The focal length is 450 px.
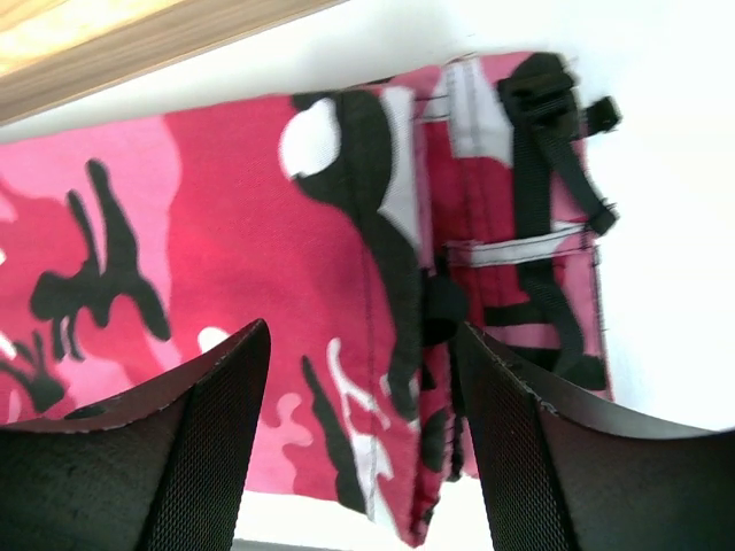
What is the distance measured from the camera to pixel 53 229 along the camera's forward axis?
0.774 ft

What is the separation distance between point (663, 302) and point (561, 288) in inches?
2.40

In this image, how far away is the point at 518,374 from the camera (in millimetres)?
96

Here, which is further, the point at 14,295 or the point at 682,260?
the point at 14,295

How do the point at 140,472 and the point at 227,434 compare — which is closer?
the point at 140,472

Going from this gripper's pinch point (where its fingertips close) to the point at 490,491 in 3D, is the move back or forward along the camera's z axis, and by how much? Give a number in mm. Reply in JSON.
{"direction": "back", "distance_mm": 42}

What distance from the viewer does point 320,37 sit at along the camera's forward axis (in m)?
0.205

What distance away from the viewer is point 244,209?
0.611ft

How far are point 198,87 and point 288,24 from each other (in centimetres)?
5.9

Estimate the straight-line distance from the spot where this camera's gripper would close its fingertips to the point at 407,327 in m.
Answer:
0.022

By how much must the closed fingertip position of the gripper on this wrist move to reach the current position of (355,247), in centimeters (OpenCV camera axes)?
(-0.2, -2.8, 1.9)

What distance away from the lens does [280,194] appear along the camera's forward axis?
176mm

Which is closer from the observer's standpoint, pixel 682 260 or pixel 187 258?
pixel 682 260

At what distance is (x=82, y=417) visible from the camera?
0.226 ft

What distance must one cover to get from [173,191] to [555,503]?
18.9 cm

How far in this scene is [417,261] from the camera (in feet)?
0.518

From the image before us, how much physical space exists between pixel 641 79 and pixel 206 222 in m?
0.186

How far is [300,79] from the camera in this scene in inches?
8.40

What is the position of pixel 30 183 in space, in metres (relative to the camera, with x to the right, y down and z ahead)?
(-0.174, -0.047, 0.228)

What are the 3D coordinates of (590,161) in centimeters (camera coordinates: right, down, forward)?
(9.1, -4.7, 18.3)

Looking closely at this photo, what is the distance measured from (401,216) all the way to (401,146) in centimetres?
2.4

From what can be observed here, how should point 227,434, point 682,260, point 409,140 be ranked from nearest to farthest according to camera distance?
point 227,434, point 409,140, point 682,260

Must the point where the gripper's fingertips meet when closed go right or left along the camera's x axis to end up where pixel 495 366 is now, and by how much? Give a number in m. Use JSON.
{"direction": "right", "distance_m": 0.032}

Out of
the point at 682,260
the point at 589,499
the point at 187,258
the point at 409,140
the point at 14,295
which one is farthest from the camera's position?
the point at 14,295

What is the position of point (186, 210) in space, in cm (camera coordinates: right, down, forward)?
(-8.1, -2.9, 20.0)

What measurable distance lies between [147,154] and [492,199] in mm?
150

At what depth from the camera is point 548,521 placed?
0.074 metres
